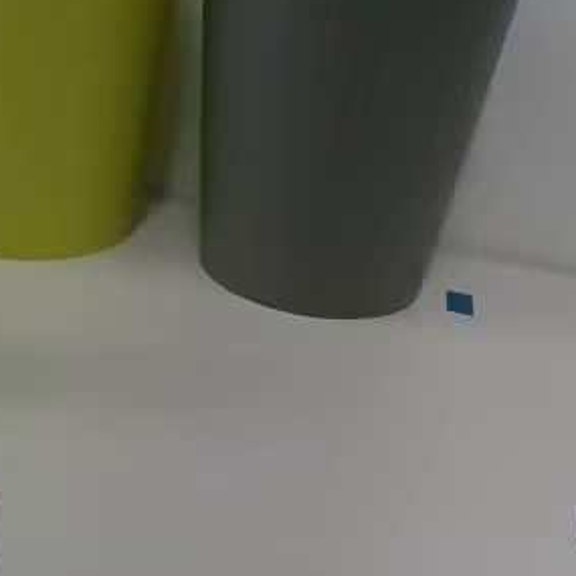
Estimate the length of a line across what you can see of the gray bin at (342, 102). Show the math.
True size ≈ 16.3 cm
Opposite edges: (202, 95), (467, 139)
Size in the image = √((467 - 202)² + (139 - 95)²) = 269 px
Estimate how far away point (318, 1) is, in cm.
41.0
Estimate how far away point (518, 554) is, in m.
0.323
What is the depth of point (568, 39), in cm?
57.4
